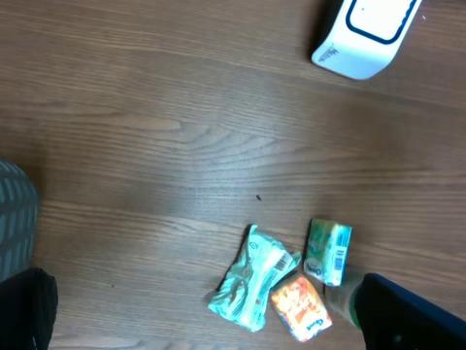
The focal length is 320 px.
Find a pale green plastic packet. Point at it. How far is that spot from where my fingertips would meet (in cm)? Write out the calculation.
Where the fingertips would meet: at (200, 287), depth ≈ 9.5 cm
Pale green plastic packet: at (265, 262), depth ≈ 39.6 cm
Forward = object depth − fingertip depth = 39.6 − 9.5 = 30.1 cm
Right of the fingertips ≈ 7.9 cm
Down from the fingertips ≈ 7.4 cm
Distance = √(forward² + right² + down²) = √(30.1² + 7.9² + 7.4²) = 32.0 cm
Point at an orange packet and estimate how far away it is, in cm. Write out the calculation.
Pixel: (295, 299)
Edges: (283, 318), (318, 295)
Apparent size = √((318 − 283)² + (318 − 295)²) = 42 px
True size ≈ 5.5 cm
Depth = focal length × true size ÷ apparent size = 320 × 5.5 ÷ 42 = 41.9 cm
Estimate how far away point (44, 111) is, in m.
0.390
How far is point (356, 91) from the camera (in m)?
0.445
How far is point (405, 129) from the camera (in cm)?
45.5
